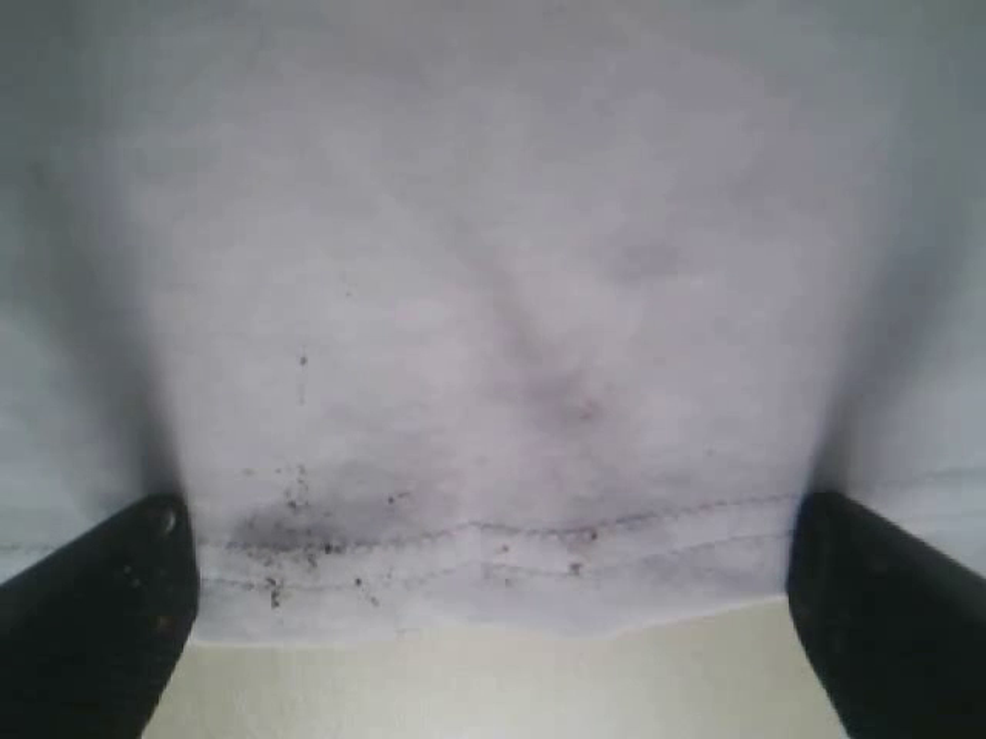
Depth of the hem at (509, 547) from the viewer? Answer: 12.2 centimeters.
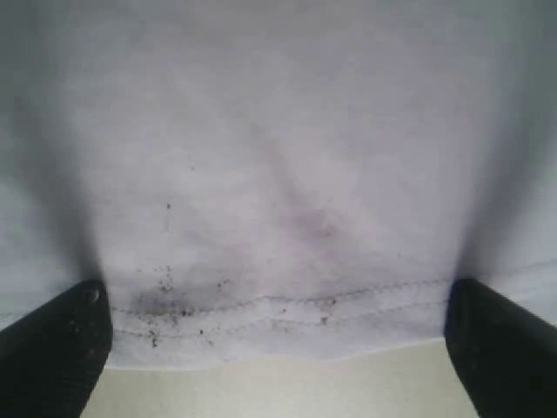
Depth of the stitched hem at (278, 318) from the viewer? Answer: 12.4 centimeters.
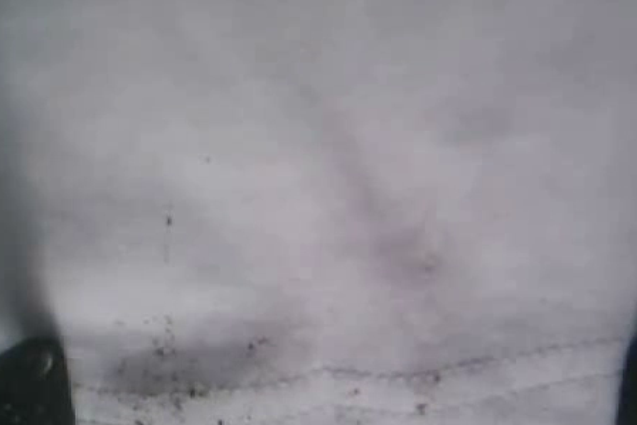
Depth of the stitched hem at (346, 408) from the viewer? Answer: 12.4 centimeters.
